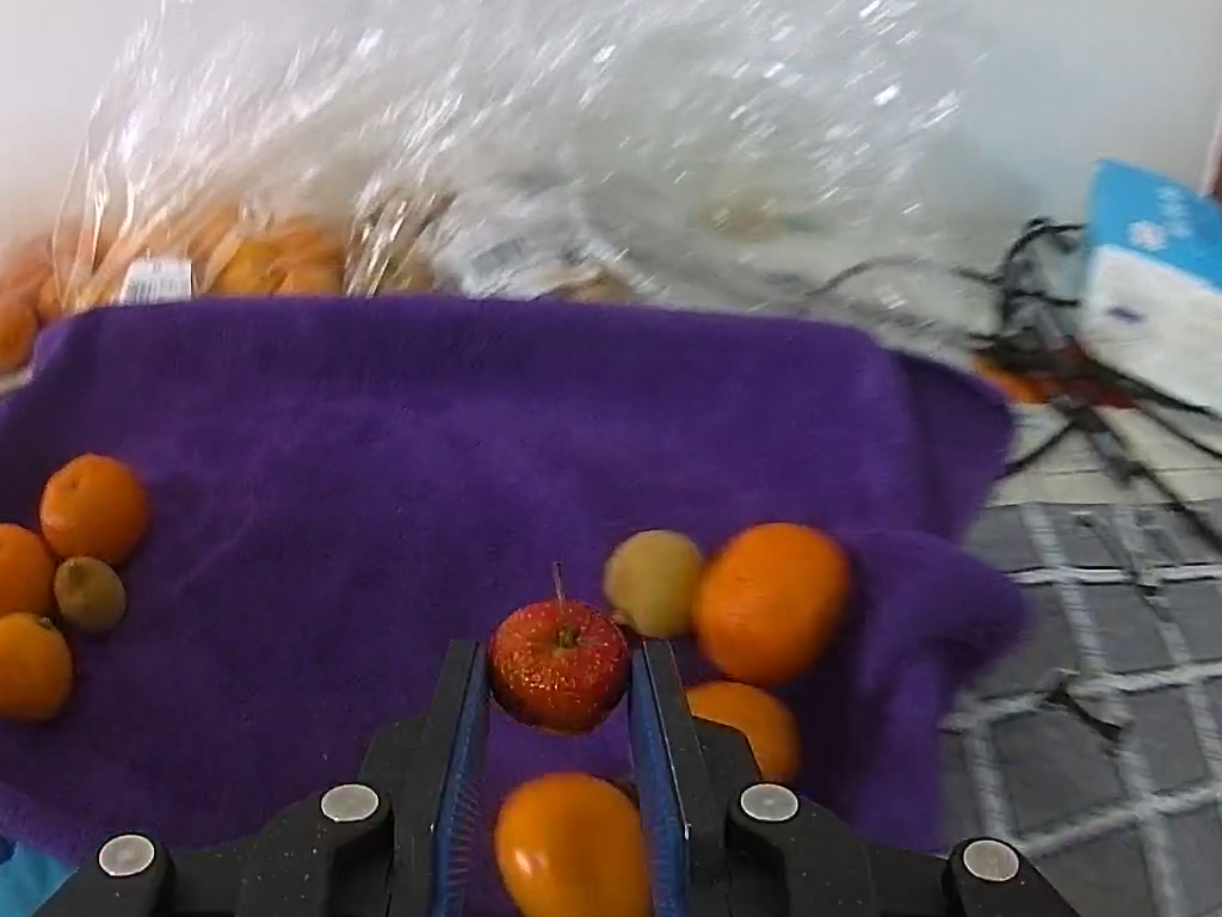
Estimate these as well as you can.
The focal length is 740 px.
Operator: narrower than 0.04 m, the small red apple? True or false?
Robot: True
Operator: Work out how far the orange near (x=772, y=598) is from the small red apple near (x=560, y=657). In metres, please.
Robot: 0.068 m
Operator: what's the real distance the purple towel near (x=362, y=474) to the yellowish fruit near (x=653, y=571)
In metres, please.
Robot: 0.111 m
